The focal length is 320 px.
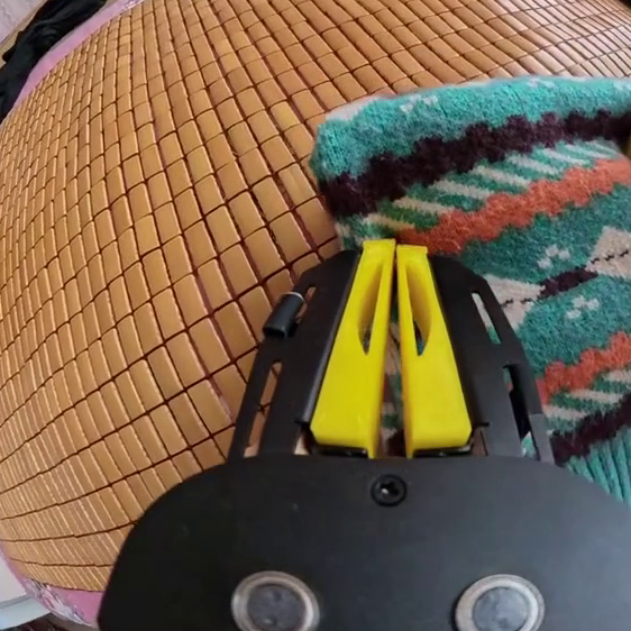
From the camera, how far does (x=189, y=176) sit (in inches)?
10.50

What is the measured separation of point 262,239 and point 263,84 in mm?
172

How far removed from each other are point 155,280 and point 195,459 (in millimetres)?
143

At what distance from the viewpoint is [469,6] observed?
22.5cm

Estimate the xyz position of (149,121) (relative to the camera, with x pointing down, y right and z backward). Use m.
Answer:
(-0.195, -0.198, -0.289)

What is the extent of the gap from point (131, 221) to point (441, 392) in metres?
0.305

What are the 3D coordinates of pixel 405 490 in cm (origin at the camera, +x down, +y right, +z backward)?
(3.2, 1.4, -5.2)

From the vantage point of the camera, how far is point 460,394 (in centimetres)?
6.9

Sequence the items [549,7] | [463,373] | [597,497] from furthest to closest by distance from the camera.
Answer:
[549,7] > [463,373] > [597,497]

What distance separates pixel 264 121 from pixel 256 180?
0.213 feet

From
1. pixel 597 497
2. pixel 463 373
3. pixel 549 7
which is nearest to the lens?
pixel 597 497

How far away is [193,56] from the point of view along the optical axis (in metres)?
0.292

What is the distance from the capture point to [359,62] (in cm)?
24.8

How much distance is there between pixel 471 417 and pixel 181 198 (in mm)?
282

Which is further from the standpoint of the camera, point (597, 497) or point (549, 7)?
point (549, 7)

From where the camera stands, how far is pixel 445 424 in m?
0.065

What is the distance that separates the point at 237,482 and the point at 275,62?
36.0cm

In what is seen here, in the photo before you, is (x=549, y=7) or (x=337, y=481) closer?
(x=337, y=481)

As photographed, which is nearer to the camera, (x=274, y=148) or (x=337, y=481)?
(x=337, y=481)

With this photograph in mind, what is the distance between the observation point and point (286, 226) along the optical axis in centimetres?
23.5

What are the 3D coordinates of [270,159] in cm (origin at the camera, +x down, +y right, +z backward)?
(-12.8, -4.4, -24.9)

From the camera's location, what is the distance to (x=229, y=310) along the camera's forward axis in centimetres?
23.7

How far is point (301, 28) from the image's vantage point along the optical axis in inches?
10.49
